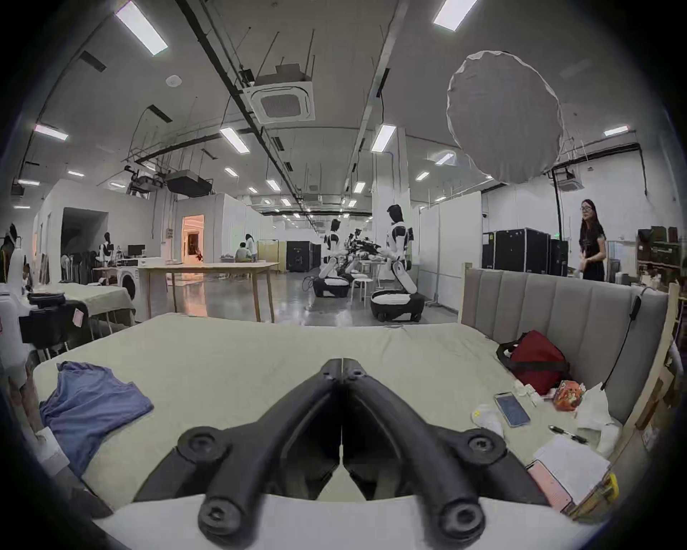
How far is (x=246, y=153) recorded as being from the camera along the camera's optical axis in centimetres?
410.3

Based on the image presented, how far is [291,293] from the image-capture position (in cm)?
444.6

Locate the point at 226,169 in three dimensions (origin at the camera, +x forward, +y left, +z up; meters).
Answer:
(6.573, 4.690, 4.239)

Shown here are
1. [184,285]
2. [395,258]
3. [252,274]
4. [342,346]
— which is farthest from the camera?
[184,285]

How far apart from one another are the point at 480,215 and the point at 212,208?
300.44 inches

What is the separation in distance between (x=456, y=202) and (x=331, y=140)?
209.51 inches

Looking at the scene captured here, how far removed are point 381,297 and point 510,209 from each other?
6570 mm

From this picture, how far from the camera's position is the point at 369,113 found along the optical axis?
11.980ft

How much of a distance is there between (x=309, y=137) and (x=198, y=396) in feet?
24.380

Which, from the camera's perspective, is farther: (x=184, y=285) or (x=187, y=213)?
(x=187, y=213)

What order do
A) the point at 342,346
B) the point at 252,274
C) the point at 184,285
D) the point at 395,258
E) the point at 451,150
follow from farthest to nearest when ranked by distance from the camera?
1. the point at 451,150
2. the point at 184,285
3. the point at 395,258
4. the point at 252,274
5. the point at 342,346

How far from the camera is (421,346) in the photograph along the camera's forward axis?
837 millimetres

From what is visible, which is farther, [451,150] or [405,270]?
[451,150]

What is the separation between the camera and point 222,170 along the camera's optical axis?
256.50 inches

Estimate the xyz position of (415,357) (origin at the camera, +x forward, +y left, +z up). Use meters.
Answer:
(0.734, -0.288, -0.327)

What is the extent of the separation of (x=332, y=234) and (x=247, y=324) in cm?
302.6

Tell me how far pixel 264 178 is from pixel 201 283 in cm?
458.3

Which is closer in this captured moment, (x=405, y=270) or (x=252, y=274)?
(x=252, y=274)

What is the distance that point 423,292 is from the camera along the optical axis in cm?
376.1

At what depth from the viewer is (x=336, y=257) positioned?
12.926ft

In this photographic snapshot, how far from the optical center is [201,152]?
17.706ft

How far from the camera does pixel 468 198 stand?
2.410 m

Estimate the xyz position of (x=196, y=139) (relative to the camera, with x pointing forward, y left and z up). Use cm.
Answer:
(329.0, 351.5, 323.8)
